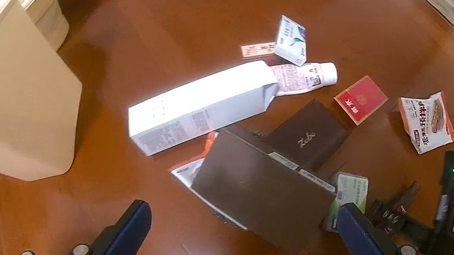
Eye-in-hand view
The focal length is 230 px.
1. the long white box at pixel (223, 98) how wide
0.070 m
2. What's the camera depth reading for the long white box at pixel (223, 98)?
0.274 m
